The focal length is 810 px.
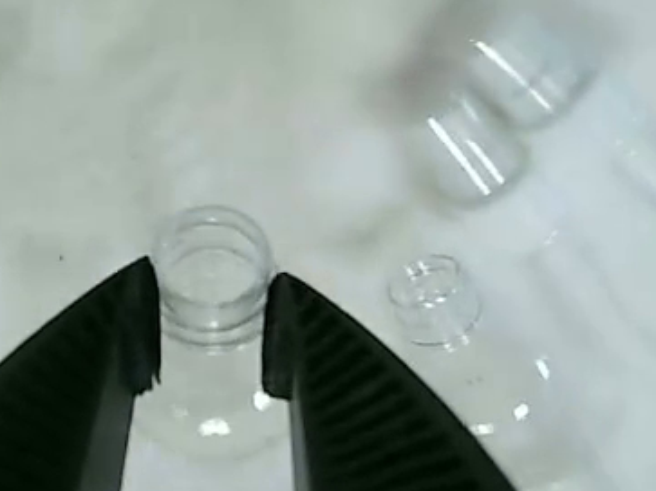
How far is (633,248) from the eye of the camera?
0.676ft

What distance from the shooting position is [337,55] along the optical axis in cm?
17.5

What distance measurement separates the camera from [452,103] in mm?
183

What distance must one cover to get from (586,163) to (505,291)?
37 mm

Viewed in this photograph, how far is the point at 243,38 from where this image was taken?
17.1 centimetres

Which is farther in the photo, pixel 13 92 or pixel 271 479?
pixel 271 479

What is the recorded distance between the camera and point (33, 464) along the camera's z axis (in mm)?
91

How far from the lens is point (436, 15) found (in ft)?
0.571

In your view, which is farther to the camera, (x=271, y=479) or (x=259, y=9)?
(x=271, y=479)

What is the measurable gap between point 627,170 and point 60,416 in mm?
145

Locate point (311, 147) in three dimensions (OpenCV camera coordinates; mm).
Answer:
(-4, -22, 184)

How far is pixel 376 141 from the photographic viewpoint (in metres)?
0.185

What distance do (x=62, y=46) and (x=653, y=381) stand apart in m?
0.172

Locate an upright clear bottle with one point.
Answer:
[210, 257]

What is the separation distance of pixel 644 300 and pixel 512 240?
40 mm

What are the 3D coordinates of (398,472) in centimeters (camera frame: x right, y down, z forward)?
(0.8, 2.6, 9.6)

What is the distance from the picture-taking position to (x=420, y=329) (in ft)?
0.686
